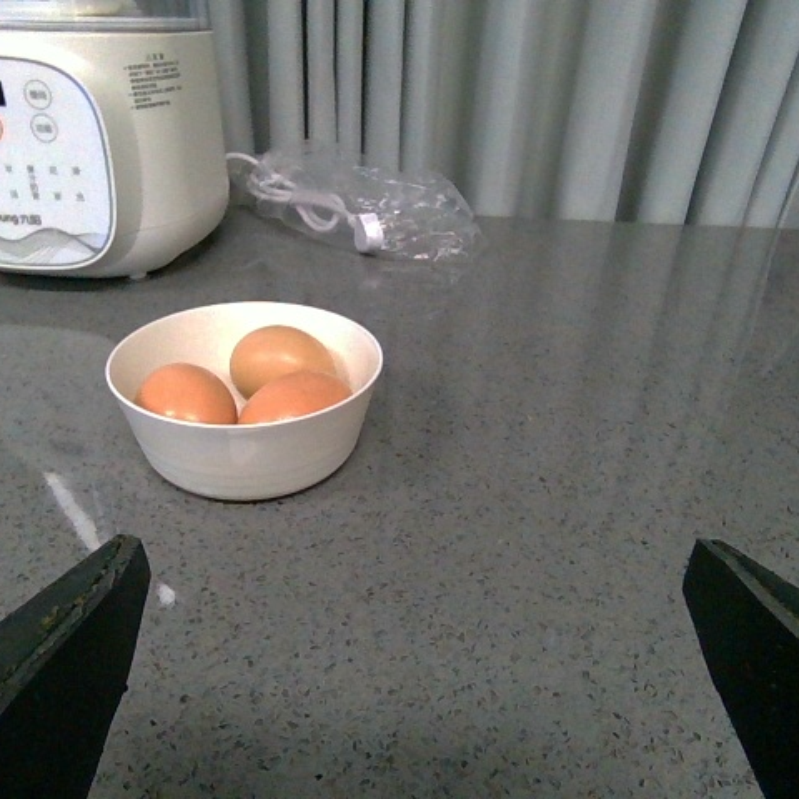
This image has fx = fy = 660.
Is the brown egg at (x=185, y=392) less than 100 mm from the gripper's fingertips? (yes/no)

No

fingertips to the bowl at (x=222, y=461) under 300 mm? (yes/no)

Yes

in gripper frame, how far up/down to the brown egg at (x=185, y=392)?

Down 61 mm

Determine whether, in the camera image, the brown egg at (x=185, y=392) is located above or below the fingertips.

Above

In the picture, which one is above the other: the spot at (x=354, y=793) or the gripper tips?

The gripper tips

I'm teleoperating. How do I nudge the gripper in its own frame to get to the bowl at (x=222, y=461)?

Left 58 mm / down 76 mm / forward 134 mm

